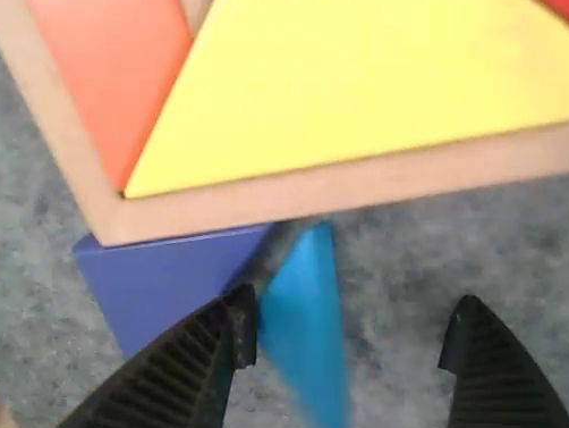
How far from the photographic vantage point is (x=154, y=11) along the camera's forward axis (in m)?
0.086

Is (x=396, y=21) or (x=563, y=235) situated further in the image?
(x=563, y=235)

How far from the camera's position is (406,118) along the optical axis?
3.54 inches

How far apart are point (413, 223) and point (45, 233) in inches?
3.40

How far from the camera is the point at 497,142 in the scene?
91mm

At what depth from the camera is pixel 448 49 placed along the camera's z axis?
0.084m

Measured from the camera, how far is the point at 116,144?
9.9 centimetres

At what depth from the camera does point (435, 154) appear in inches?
3.65

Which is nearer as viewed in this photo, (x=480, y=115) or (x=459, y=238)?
(x=480, y=115)

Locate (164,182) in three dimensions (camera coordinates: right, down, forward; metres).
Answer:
(-0.024, -0.006, 0.101)

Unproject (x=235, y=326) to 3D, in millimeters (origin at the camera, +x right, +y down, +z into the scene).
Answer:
(-11, 25, 112)

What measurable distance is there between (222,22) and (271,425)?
0.112m

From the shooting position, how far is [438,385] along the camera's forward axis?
0.134 meters

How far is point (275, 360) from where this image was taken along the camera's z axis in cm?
12.8

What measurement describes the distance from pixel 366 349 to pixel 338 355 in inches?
0.45

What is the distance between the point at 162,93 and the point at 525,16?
6.1 cm
